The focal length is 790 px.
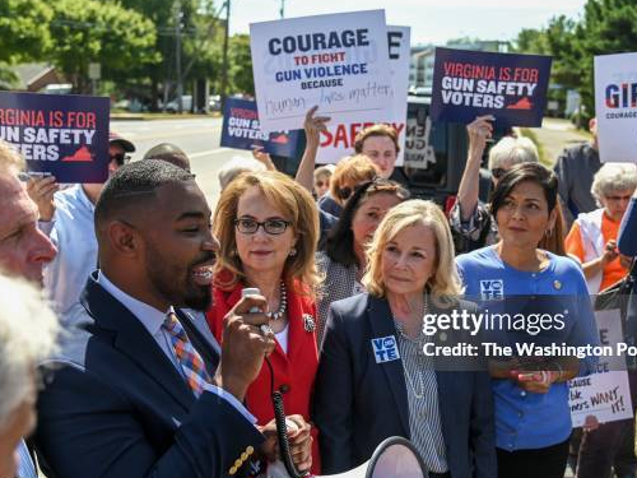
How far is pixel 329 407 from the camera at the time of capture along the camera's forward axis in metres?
2.95

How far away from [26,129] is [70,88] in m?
67.5

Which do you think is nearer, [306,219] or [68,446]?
[68,446]

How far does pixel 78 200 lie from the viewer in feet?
14.5

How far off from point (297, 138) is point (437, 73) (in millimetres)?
1731

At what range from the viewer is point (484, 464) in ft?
9.94

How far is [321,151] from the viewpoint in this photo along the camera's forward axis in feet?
22.4

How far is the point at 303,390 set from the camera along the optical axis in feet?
9.61

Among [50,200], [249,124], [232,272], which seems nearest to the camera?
[232,272]

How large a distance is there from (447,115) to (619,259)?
5.75 feet

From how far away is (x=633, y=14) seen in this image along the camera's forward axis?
38.9 meters

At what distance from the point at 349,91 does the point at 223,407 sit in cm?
436

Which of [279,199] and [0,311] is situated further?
[279,199]

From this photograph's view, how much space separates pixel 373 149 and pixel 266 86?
0.92 metres

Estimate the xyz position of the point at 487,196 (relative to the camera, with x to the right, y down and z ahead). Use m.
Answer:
(1.46, -0.36, 6.77)

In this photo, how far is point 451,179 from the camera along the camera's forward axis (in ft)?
25.6

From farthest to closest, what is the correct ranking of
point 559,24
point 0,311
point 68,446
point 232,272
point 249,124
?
1. point 559,24
2. point 249,124
3. point 232,272
4. point 68,446
5. point 0,311

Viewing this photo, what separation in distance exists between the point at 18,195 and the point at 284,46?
4.00m

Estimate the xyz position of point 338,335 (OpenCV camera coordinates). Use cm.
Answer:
(8, 37, 301)

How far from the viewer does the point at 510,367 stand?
3307 millimetres

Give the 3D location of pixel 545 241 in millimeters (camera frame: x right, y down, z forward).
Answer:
(1171, 13, 4020)

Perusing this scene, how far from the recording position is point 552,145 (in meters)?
34.1

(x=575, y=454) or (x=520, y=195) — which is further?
(x=575, y=454)
